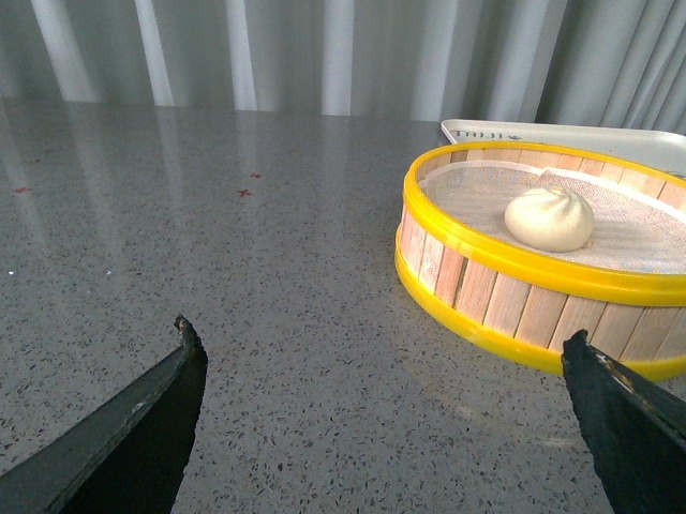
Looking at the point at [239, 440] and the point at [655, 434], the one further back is the point at [239, 440].
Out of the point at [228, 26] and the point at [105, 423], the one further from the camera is the point at [228, 26].
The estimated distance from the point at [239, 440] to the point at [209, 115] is 60.8 cm.
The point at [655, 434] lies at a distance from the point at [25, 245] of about 38.5 cm.
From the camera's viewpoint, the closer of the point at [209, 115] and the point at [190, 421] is the point at [190, 421].
